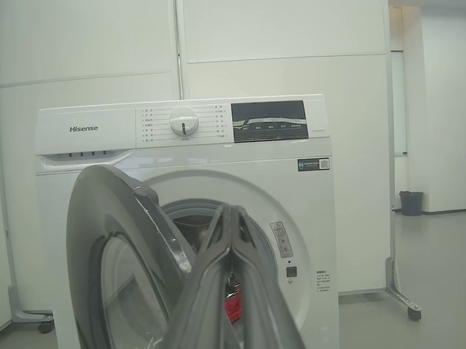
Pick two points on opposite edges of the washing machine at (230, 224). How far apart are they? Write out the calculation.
Physical span ≈ 55.0 cm
Edge pixels: (41, 231), (334, 221)
Apparent span = sqrt((334 - 41)^2 + (231 - 221)^2) = 293 px
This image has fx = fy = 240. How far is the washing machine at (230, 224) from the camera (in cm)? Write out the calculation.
Distance from the camera = focal length * physical span / apparent span = 240 * 55.0 / 293 = 45.1 cm
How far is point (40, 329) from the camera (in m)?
0.861
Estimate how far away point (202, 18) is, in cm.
91.5
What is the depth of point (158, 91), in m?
0.923
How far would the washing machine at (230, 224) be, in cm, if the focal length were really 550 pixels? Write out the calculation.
Distance from the camera = focal length * physical span / apparent span = 550 * 55.0 / 293 = 103.2 cm
